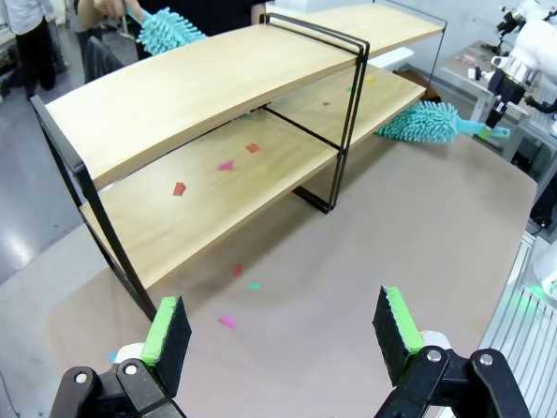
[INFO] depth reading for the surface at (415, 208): 72.7 cm
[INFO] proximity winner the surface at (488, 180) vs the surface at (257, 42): the surface at (257, 42)
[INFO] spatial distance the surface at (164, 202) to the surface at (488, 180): 82.2 cm
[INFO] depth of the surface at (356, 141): 61.4 cm
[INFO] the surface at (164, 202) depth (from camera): 48.5 cm
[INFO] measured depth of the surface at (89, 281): 56.2 cm
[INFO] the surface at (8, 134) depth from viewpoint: 216.6 cm
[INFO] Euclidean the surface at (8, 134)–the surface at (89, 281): 261.0 cm
